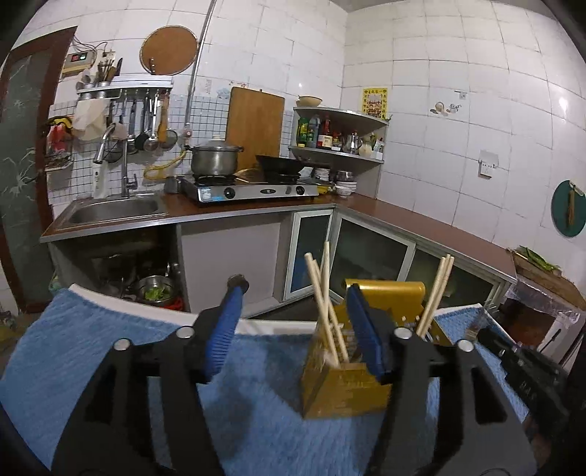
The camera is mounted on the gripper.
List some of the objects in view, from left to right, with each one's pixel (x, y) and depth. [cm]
metal faucet: [127, 185], 96.3 cm
metal ladle: [152, 143], 97.7 cm
gas stove: [215, 189], 94.0 cm
silver cooking pot: [216, 156], 100.1 cm
wooden cutting board: [255, 119], 141.8 cm
black wok: [269, 165], 127.1 cm
wooden chopstick: [313, 271], 22.9 cm
gold box: [329, 390], 18.0 cm

